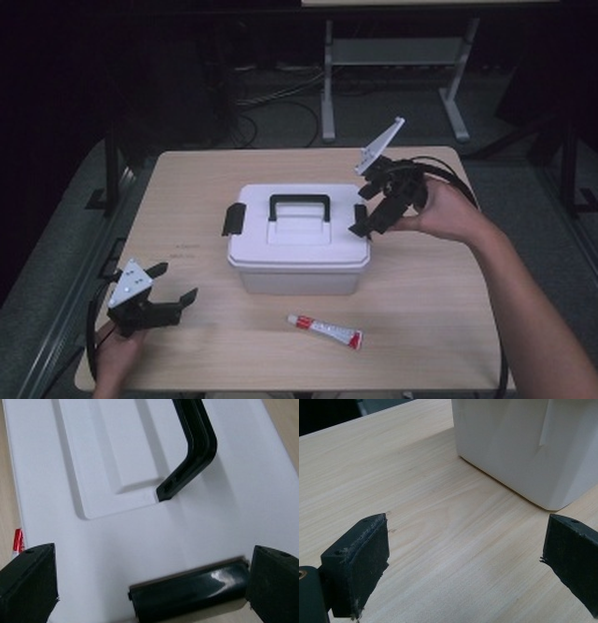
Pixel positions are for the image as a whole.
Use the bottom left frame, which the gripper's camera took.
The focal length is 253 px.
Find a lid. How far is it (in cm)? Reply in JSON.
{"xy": [114, 539], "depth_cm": 14.8}
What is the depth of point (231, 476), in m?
0.158
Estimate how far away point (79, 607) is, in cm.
13.8
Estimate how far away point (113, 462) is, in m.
0.166
